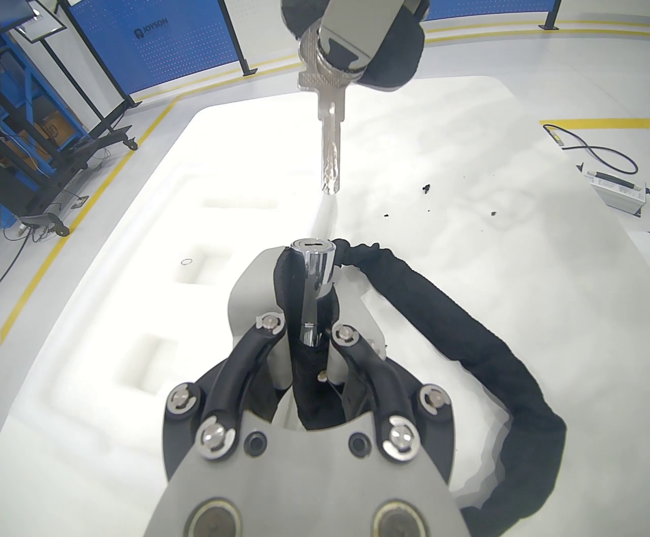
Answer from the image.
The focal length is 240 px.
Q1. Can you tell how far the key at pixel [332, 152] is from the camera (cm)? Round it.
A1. 9 centimetres

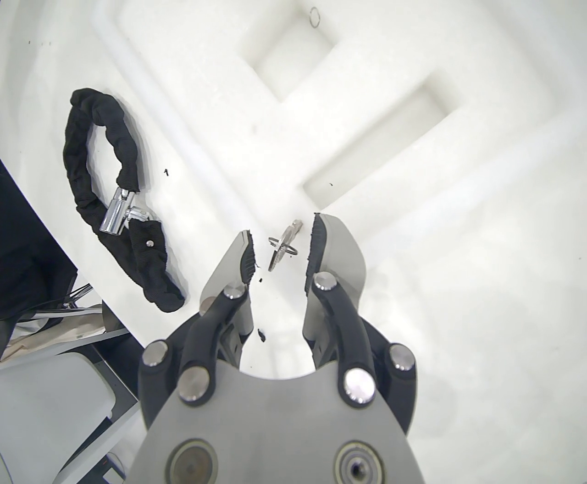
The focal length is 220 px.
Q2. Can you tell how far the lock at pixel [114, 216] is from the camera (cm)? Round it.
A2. 22 centimetres

